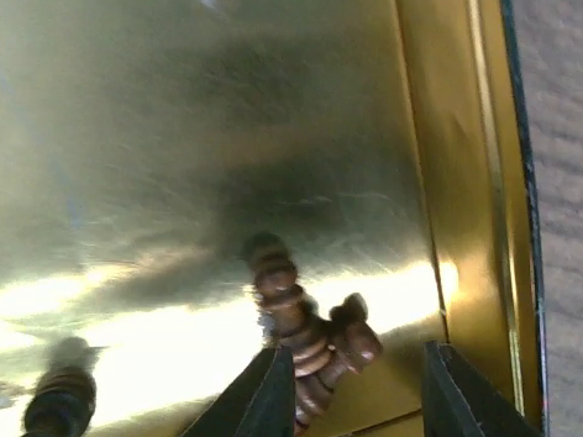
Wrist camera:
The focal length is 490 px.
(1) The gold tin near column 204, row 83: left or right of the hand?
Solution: Going by the photo, left.
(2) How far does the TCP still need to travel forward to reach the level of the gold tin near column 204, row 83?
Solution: 4.2 centimeters forward.
